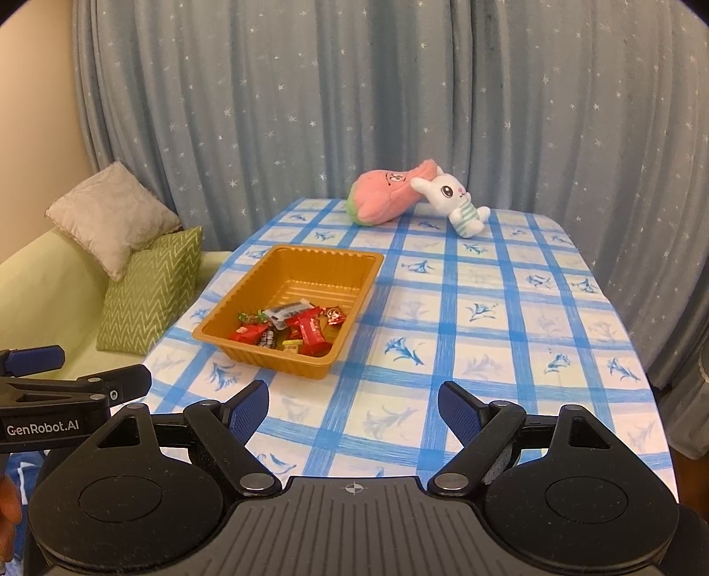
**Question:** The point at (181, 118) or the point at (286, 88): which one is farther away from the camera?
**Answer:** the point at (181, 118)

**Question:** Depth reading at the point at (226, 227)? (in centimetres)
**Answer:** 124.4 cm

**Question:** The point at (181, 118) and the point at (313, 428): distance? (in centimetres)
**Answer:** 119.3 cm

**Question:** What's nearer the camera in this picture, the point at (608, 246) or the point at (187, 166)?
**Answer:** the point at (608, 246)

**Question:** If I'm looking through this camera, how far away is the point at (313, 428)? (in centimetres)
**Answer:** 37.1 cm

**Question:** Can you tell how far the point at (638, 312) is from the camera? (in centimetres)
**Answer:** 95.1 cm

